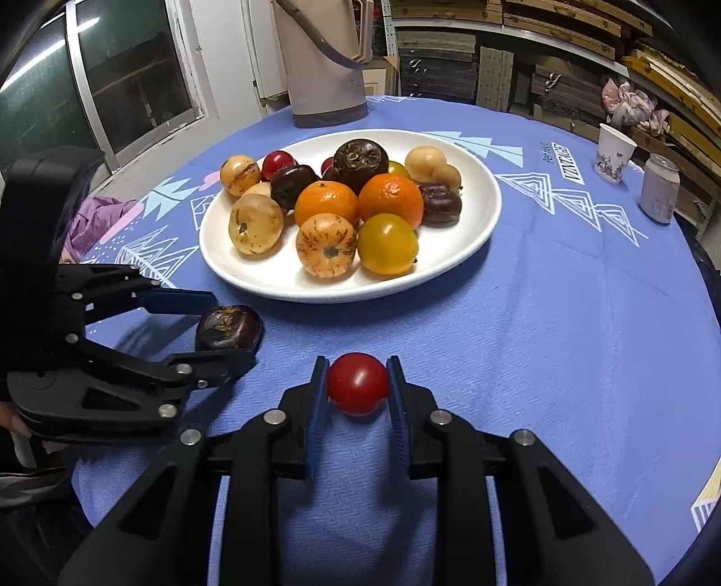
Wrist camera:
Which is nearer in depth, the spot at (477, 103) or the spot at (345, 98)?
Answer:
spot at (345, 98)
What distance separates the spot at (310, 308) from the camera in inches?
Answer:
7.1
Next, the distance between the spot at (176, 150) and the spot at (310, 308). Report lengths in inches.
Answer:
54.2
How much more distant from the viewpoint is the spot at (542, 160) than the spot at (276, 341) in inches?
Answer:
5.3
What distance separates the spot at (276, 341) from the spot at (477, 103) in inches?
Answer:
56.2
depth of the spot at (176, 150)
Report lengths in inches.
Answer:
39.3
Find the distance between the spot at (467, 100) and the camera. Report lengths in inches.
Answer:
40.0
